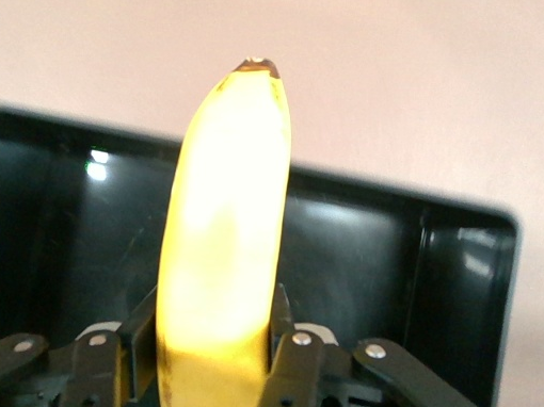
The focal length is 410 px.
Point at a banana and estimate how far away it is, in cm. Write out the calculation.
Position in the image: (224, 233)
Endpoints: (164, 232), (280, 244)
Apparent size = √((280 − 164)² + (244 − 232)²) = 117 px
Physical size ≈ 3.6 cm
Depth = focal length × physical size / apparent size = 410 × 3.6 / 117 = 12.6 cm
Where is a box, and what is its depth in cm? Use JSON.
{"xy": [26, 223], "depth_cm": 30.6}
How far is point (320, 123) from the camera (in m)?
0.338
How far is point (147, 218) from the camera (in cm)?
32.6
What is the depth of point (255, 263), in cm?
12.1
